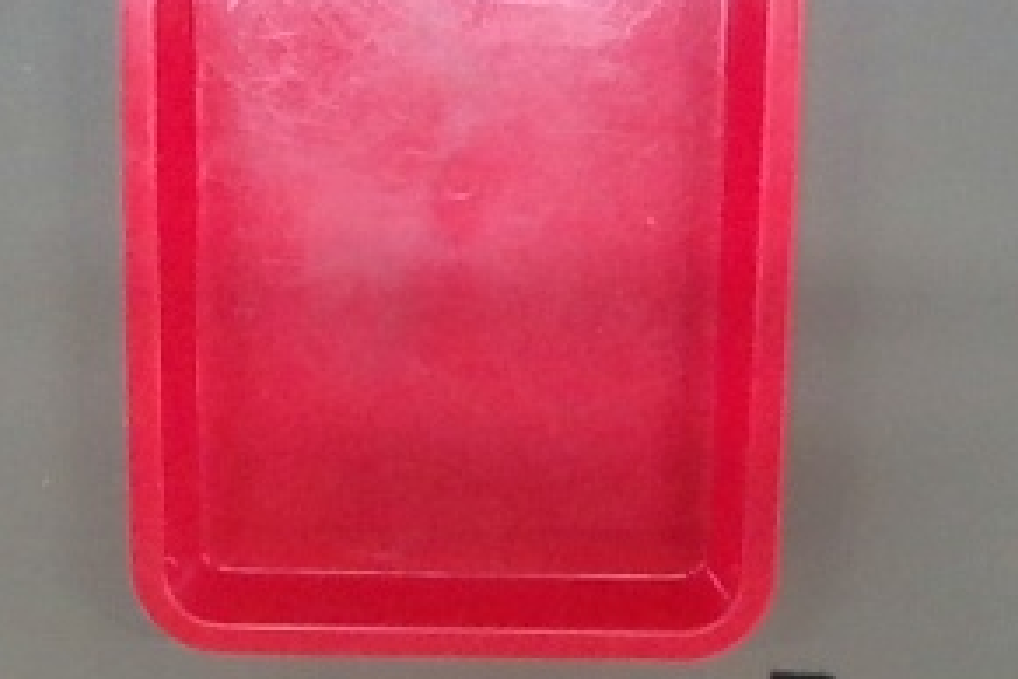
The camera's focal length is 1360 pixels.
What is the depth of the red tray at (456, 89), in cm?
54.4
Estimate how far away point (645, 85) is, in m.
0.56
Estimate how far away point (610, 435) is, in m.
0.58
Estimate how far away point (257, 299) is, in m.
0.57
